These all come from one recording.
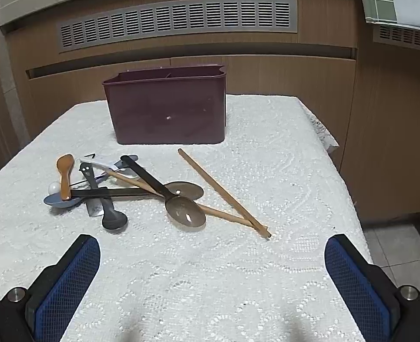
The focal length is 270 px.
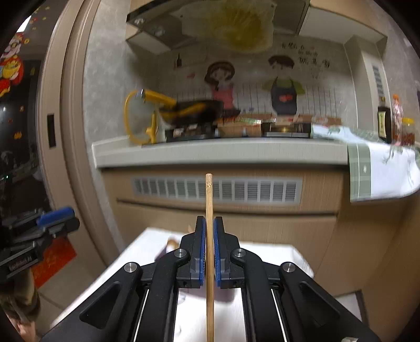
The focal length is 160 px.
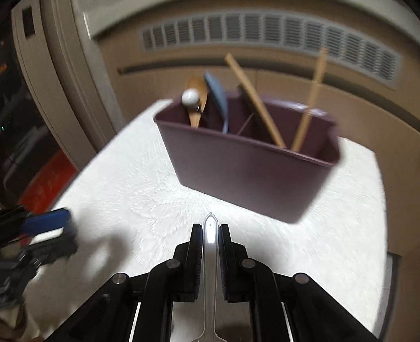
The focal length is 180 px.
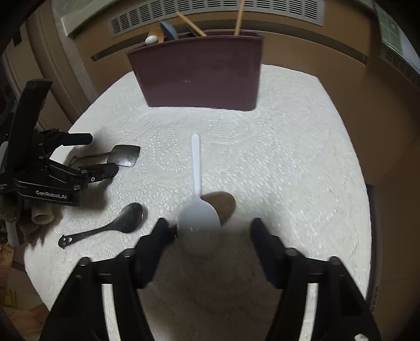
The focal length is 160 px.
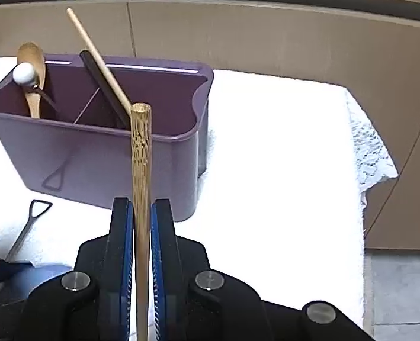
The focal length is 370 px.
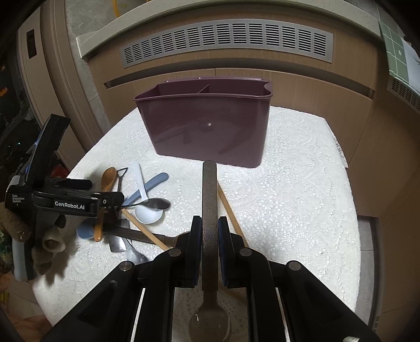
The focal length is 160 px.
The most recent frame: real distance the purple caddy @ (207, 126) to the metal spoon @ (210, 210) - 11.6 centimeters
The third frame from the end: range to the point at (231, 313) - 8.8 centimeters
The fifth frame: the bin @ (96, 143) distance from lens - 25.6 centimeters
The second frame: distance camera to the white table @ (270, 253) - 44.0 centimeters
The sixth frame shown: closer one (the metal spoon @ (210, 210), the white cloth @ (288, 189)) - the metal spoon
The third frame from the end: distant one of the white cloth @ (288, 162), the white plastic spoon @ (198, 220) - the white cloth
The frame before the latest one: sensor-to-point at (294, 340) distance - 7.2 centimeters
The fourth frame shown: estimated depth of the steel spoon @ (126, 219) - 12.9 centimeters
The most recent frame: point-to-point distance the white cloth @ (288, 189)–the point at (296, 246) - 7.5 centimeters
